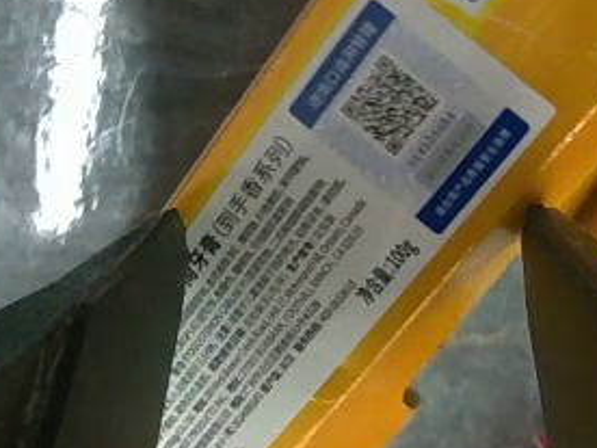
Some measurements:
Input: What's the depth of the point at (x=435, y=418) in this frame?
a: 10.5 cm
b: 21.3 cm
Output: b
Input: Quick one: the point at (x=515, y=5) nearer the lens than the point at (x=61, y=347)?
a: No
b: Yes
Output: a
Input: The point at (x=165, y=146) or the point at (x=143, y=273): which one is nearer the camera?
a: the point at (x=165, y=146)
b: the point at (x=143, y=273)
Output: b
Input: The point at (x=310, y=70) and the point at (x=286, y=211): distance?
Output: 2.5 cm.
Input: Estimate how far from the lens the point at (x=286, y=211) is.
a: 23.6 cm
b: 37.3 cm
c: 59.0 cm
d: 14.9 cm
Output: d
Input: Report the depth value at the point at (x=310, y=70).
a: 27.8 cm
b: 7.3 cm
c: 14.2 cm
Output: c
